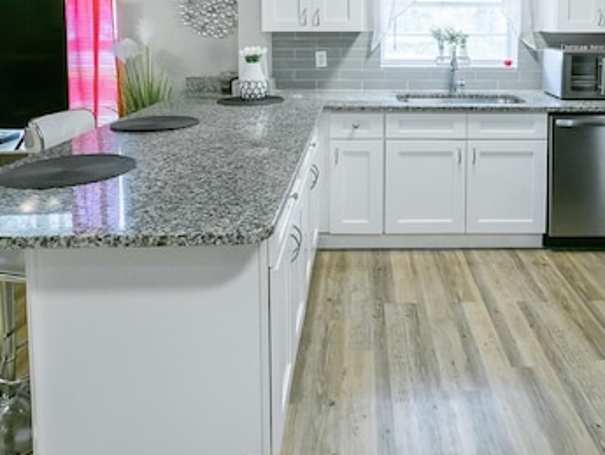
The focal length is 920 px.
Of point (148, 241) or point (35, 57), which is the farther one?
point (35, 57)

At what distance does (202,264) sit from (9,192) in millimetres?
635

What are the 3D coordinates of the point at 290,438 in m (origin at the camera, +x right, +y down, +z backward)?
(-0.04, 0.67, -2.94)

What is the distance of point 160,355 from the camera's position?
2446 mm

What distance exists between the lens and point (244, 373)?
2449 mm

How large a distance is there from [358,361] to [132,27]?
338 cm

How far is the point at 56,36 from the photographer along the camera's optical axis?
5.46 meters

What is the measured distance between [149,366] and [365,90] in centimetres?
389

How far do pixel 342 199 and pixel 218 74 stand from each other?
4.15ft

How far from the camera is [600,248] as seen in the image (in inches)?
212

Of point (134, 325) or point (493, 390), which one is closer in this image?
point (134, 325)

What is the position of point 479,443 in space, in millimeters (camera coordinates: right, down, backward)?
(559, 681, -2861)

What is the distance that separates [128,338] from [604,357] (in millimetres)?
2034

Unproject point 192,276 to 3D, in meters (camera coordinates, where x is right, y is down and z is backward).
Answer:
(-0.28, 0.13, -2.39)

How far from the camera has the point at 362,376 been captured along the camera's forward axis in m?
3.45

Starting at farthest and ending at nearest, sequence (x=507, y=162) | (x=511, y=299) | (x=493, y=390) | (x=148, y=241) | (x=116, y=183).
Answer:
(x=507, y=162) → (x=511, y=299) → (x=493, y=390) → (x=116, y=183) → (x=148, y=241)

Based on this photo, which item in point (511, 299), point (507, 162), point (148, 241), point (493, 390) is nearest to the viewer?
point (148, 241)

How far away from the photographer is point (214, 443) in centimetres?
252

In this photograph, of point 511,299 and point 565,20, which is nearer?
point 511,299

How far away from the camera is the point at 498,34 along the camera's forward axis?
19.6ft

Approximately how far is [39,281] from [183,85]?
385cm

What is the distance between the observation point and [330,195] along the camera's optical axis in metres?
5.49

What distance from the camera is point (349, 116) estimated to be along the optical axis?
5.38 m
